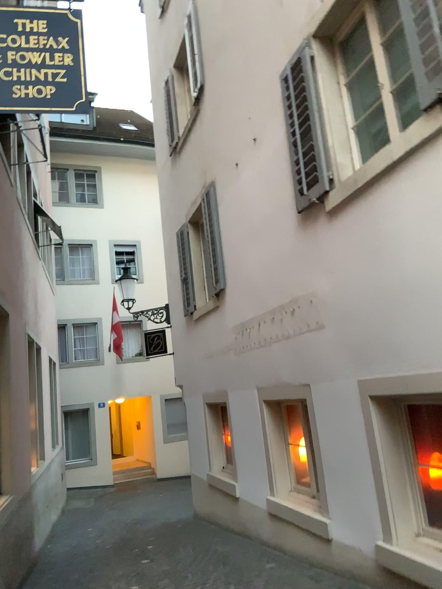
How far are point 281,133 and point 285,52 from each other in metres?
0.72

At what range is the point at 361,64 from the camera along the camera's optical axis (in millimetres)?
3955

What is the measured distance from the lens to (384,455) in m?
3.58

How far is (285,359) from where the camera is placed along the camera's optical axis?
489 centimetres

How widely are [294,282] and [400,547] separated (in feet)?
7.45

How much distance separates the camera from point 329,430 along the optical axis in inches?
165

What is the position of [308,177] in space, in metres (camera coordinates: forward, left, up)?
(4.23, -0.76, 0.95)

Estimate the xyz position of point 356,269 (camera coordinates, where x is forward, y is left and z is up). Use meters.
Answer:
(3.70, -1.03, 0.14)

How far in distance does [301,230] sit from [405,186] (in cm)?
140

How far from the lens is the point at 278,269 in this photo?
16.0 feet

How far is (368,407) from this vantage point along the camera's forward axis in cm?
362

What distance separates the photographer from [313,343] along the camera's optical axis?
14.5ft

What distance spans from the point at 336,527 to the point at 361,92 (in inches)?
142

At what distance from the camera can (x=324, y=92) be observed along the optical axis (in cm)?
412

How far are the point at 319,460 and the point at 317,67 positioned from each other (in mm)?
3429

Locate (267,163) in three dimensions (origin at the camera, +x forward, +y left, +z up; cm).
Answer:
(498, -48, 127)

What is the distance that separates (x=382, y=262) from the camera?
341 cm
